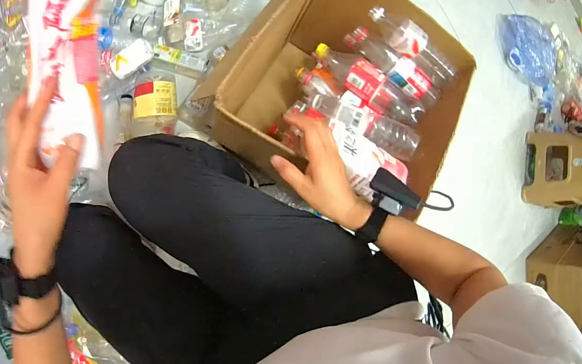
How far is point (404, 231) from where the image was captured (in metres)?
0.380

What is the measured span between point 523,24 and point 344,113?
123.9 cm

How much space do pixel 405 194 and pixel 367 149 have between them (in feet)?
0.522

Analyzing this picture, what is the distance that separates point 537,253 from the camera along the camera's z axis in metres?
1.169

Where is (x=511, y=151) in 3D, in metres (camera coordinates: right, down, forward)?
(0.918, -0.101, 1.093)

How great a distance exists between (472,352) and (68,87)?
0.372 meters

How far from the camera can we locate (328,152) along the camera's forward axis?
39.8cm

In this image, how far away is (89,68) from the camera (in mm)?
235

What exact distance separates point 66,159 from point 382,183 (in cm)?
34.3

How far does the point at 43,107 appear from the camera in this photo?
0.199m

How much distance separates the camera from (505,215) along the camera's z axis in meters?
1.111

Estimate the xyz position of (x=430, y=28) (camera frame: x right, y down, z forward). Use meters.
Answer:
(0.277, -0.285, 0.522)

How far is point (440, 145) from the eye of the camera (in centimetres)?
51.8

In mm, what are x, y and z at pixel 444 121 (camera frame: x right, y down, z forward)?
(291, -106, 545)

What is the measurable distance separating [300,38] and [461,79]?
0.430m

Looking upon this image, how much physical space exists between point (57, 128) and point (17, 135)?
0.039 metres

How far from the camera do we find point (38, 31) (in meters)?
0.172

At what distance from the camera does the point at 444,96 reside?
22.93 inches
